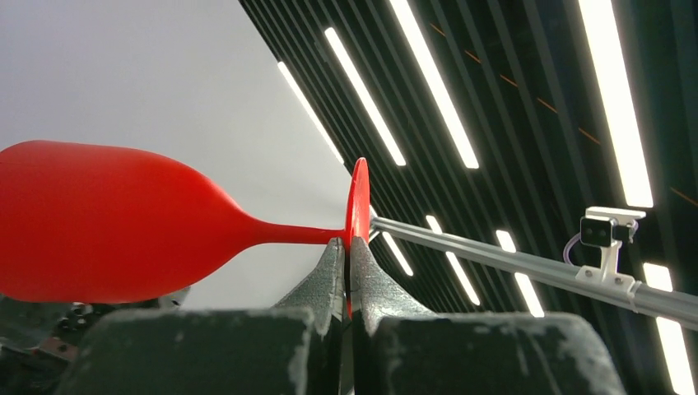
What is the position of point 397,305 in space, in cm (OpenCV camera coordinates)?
(0.9, 2.4, 7.9)

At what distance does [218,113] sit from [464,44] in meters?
1.454

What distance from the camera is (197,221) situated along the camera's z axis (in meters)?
0.141

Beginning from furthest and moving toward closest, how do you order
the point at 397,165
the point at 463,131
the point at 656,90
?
the point at 397,165
the point at 463,131
the point at 656,90

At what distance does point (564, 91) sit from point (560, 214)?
0.746 m

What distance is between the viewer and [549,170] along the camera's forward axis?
5.928ft

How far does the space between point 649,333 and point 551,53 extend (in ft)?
6.234

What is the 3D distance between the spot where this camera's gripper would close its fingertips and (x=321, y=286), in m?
0.059

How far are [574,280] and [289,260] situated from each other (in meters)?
0.646

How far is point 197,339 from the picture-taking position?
0.106 ft

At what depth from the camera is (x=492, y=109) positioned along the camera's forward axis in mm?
1945

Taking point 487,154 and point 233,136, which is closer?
point 233,136

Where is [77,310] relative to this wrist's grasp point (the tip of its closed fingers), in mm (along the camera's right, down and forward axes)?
(-218, 71, 131)

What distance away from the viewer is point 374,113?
8.773 feet

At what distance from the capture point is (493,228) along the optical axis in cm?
252.7

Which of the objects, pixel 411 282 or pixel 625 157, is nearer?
pixel 625 157

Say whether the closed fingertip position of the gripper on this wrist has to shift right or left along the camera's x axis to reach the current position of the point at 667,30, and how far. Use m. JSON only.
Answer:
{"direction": "right", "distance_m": 1.074}

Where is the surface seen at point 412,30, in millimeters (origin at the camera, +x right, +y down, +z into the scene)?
(323, -937, 1967)

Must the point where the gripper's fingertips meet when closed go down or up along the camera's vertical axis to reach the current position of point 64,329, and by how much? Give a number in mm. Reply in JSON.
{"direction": "down", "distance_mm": 82}

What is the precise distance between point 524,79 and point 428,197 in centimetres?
138.2

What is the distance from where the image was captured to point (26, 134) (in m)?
0.651

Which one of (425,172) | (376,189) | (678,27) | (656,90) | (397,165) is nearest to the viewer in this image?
(678,27)

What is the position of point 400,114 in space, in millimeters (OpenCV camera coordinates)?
(325, -596, 2529)

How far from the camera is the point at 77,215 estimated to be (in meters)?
0.133

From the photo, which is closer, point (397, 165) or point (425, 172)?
point (425, 172)

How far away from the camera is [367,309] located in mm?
74

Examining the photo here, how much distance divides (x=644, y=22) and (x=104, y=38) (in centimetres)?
163.6
